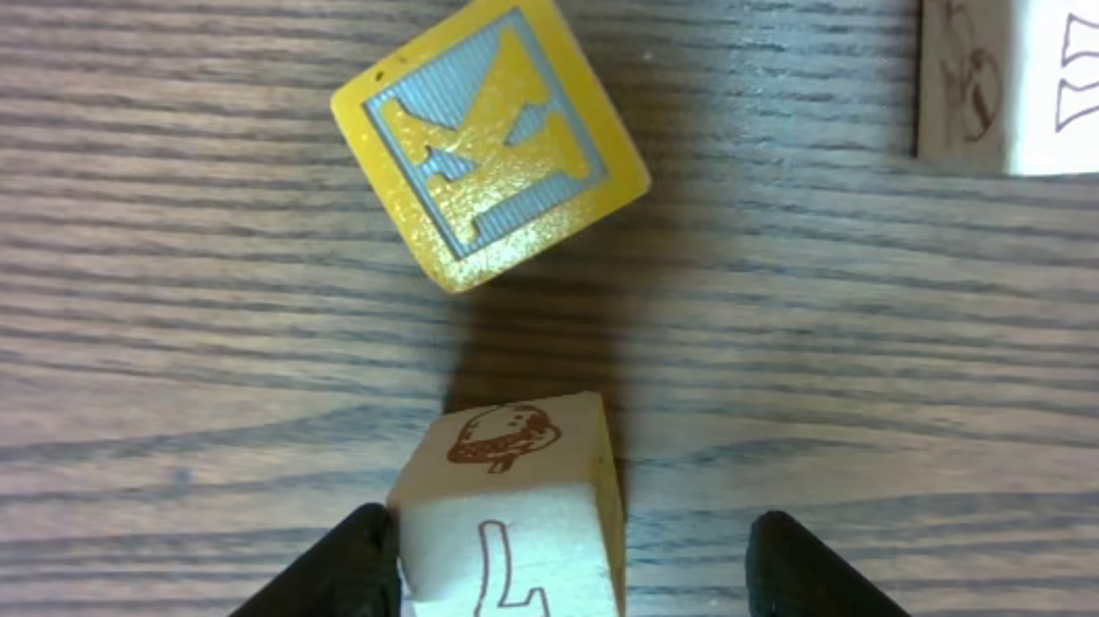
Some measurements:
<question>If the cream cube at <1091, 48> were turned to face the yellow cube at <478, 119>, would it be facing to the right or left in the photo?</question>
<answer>Left</answer>
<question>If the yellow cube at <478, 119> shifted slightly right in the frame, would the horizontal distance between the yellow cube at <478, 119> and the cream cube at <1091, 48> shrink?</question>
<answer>Yes</answer>
